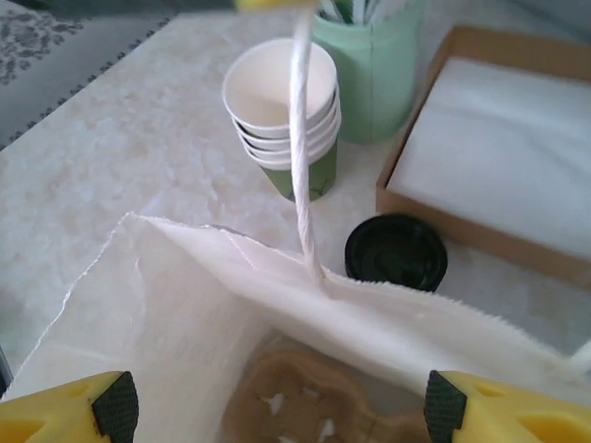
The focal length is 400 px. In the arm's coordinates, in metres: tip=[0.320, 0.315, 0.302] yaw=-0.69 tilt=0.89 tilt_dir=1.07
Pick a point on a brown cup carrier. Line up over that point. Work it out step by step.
Brown cup carrier: at (330, 414)
Spot straight below the gripper: (348, 409)
Gap right in the picture: about -0.016 m
Gap up in the picture: about -0.003 m
Picture right, in the arm's axes = (cos(yaw), sin(yaw)) = (cos(-0.69), sin(-0.69)) = (0.771, -0.637)
Picture up, in the arm's axes = (-sin(yaw), cos(yaw)) = (0.637, 0.771)
Move = gap right * picture right + gap up * picture up = -0.016 * (0.771, -0.637) + (-0.003) * (0.637, 0.771) = (-0.014, 0.008) m
Goal = tip + move = (0.320, 0.315) + (-0.014, 0.008) = (0.306, 0.323) m
Distance to move = sqrt((-0.014)^2 + 0.008^2) = 0.016 m
Lined up before moving (within 0.02 m)? 0.016 < 0.02, so yes
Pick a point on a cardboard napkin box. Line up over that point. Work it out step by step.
Cardboard napkin box: at (503, 145)
Spot straight below the gripper: (348, 409)
Gap right in the picture: about 0.169 m
Gap up in the picture: about 0.241 m
Picture right, in the arm's axes = (cos(yaw), sin(yaw)) = (cos(-0.69), sin(-0.69)) = (0.771, -0.637)
Picture up, in the arm's axes = (-sin(yaw), cos(yaw)) = (0.637, 0.771)
Move = gap right * picture right + gap up * picture up = 0.169 * (0.771, -0.637) + 0.241 * (0.637, 0.771) = (0.284, 0.078) m
Goal = tip + move = (0.320, 0.315) + (0.284, 0.078) = (0.604, 0.393) m
Distance to move = sqrt(0.284^2 + 0.078^2) = 0.295 m
Lined up before moving (within 0.02 m)? 0.295 >= 0.02, so no
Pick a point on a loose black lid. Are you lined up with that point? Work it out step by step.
Loose black lid: at (398, 252)
Spot straight below the gripper: (348, 409)
Gap right in the picture: about 0.056 m
Gap up in the picture: about 0.135 m
Picture right, in the arm's axes = (cos(yaw), sin(yaw)) = (cos(-0.69), sin(-0.69)) = (0.771, -0.637)
Picture up, in the arm's axes = (-sin(yaw), cos(yaw)) = (0.637, 0.771)
Move = gap right * picture right + gap up * picture up = 0.056 * (0.771, -0.637) + 0.135 * (0.637, 0.771) = (0.129, 0.068) m
Goal = tip + move = (0.320, 0.315) + (0.129, 0.068) = (0.449, 0.383) m
Distance to move = sqrt(0.129^2 + 0.068^2) = 0.146 m
Lined up (within 0.02 m)? 0.146 >= 0.02, so no
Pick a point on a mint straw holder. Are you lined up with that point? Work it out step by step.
Mint straw holder: at (371, 54)
Spot straight below the gripper: (348, 409)
Gap right in the picture: about 0.044 m
Gap up in the picture: about 0.269 m
Picture right, in the arm's axes = (cos(yaw), sin(yaw)) = (cos(-0.69), sin(-0.69)) = (0.771, -0.637)
Picture up, in the arm's axes = (-sin(yaw), cos(yaw)) = (0.637, 0.771)
Move = gap right * picture right + gap up * picture up = 0.044 * (0.771, -0.637) + 0.269 * (0.637, 0.771) = (0.205, 0.179) m
Goal = tip + move = (0.320, 0.315) + (0.205, 0.179) = (0.525, 0.494) m
Distance to move = sqrt(0.205^2 + 0.179^2) = 0.272 m
Lined up (within 0.02 m)? 0.272 >= 0.02, so no
